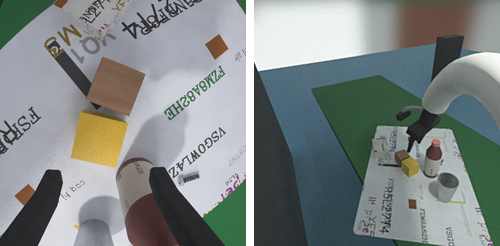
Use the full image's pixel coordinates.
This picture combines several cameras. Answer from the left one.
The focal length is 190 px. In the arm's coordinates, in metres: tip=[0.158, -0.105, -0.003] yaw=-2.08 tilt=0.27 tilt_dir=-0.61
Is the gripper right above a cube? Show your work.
Cube: at (99, 138)
Going straight down, the gripper lands at: (102, 144)
Offset right in the picture: about -0.004 m
Offset up in the picture: about 0.007 m
Picture right, in the arm's axes = (cos(yaw), sin(yaw)) = (cos(-2.08), sin(-2.08)) = (-0.487, -0.873)
Picture up, in the arm's axes = (-sin(yaw), cos(yaw)) = (0.873, -0.487)
Move = offset right * picture right + offset up * picture up = -0.004 * (-0.487, -0.873) + 0.007 * (0.873, -0.487) = (0.008, 0.000) m
Goal = tip + move = (0.158, -0.105) + (0.008, 0.000) = (0.166, -0.105) m
Length of the move = sqrt(0.008^2 + 0.000^2) = 0.008 m
Lined up (within 0.02 m)? 0.008 < 0.02, so yes
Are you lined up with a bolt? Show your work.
Bolt: at (188, 179)
Going straight down, the gripper lands at: (102, 144)
Offset right in the picture: about 0.122 m
Offset up in the picture: about -0.067 m
Picture right, in the arm's axes = (cos(yaw), sin(yaw)) = (cos(-2.08), sin(-2.08)) = (-0.487, -0.873)
Picture up, in the arm's axes = (-sin(yaw), cos(yaw)) = (0.873, -0.487)
Move = offset right * picture right + offset up * picture up = 0.122 * (-0.487, -0.873) + (-0.067) * (0.873, -0.487) = (-0.118, -0.074) m
Goal = tip + move = (0.158, -0.105) + (-0.118, -0.074) = (0.040, -0.179) m
Length of the move = sqrt((-0.118)^2 + (-0.074)^2) = 0.139 m
Lined up (within 0.02 m)? 0.139 >= 0.02, so no
